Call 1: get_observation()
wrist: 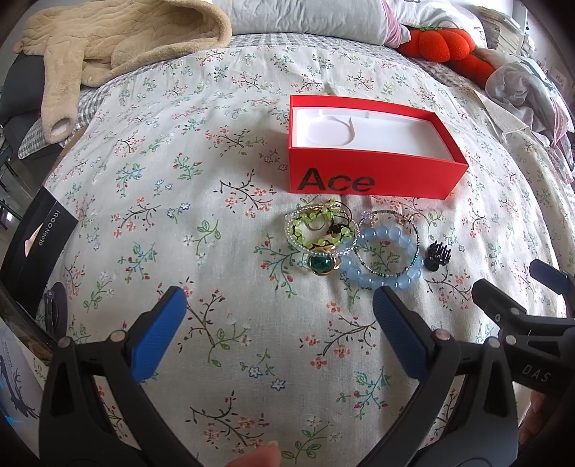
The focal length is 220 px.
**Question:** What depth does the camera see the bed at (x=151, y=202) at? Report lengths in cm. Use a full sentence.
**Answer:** The bed at (x=151, y=202) lies at roughly 19.9 cm from the camera.

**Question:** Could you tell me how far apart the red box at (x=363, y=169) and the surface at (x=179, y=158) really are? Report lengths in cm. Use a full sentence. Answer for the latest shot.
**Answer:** The red box at (x=363, y=169) and the surface at (x=179, y=158) are 20.0 cm apart.

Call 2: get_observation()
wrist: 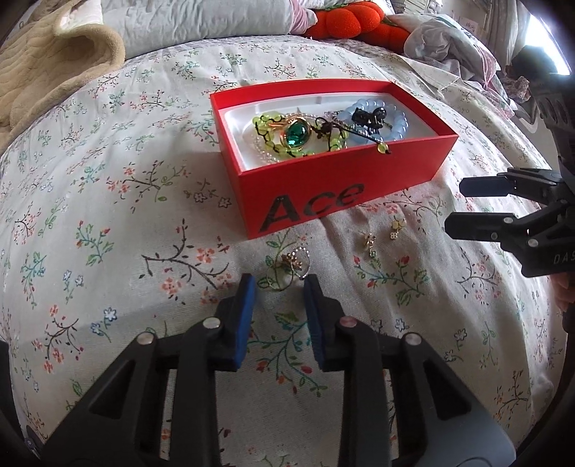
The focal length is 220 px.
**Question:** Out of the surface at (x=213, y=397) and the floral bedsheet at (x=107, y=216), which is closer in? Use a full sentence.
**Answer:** From the camera's viewpoint, the closer of the surface at (x=213, y=397) and the floral bedsheet at (x=107, y=216) is the surface at (x=213, y=397).

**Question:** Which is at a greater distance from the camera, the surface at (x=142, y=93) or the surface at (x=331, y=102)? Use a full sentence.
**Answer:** Checking the surface at (x=142, y=93) against the surface at (x=331, y=102), the farther from the camera turns out to be the surface at (x=142, y=93).

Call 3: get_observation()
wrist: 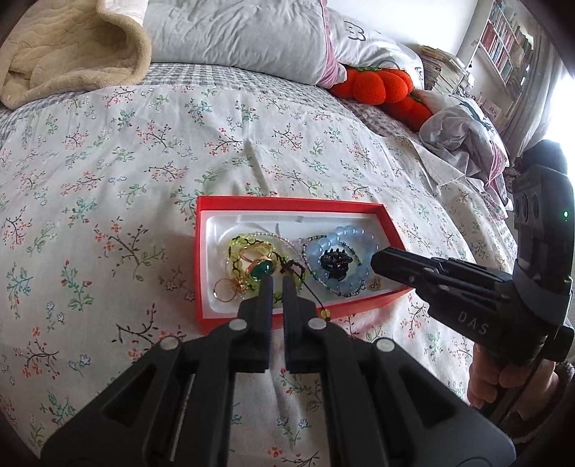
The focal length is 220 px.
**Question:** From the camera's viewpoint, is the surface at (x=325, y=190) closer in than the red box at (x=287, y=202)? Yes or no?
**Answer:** No

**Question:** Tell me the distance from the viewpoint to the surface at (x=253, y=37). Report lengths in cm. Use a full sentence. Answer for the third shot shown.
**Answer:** Relative to the camera, the surface at (x=253, y=37) sits at a depth of 42.7 cm.

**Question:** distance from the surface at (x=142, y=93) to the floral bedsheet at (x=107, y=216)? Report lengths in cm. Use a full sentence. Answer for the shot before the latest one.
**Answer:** A straight line from the surface at (x=142, y=93) to the floral bedsheet at (x=107, y=216) would be 24.6 cm long.

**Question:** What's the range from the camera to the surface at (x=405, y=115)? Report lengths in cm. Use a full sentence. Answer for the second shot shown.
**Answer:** The surface at (x=405, y=115) lies at roughly 15.7 cm from the camera.

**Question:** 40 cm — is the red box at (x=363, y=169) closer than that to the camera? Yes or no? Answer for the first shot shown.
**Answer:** Yes

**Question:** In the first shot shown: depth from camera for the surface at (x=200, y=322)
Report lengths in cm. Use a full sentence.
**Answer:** The picture puts the surface at (x=200, y=322) at a depth of 14.6 cm.

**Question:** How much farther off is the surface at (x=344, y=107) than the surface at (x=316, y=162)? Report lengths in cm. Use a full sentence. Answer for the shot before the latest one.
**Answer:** With the surface at (x=316, y=162) set to zero depth, the surface at (x=344, y=107) sits at 5.8 cm.

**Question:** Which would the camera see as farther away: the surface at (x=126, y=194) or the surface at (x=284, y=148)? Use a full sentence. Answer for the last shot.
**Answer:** Between the surface at (x=126, y=194) and the surface at (x=284, y=148), the object deeper in the scene is the surface at (x=284, y=148).

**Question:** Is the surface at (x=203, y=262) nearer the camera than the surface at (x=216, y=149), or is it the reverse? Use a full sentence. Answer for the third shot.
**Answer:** Comparing the surface at (x=203, y=262) with the surface at (x=216, y=149), the nearer to the camera is the surface at (x=203, y=262).

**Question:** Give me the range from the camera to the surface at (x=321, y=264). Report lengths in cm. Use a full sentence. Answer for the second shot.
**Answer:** Relative to the camera, the surface at (x=321, y=264) sits at a depth of 12.9 cm.

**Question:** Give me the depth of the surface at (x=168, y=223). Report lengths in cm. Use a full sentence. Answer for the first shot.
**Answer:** From where the picture was taken, the surface at (x=168, y=223) is about 18.7 cm away.

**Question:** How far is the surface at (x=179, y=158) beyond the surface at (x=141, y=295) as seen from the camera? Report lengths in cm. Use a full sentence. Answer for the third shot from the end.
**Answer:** The depth offset of the surface at (x=179, y=158) relative to the surface at (x=141, y=295) is 8.2 cm.

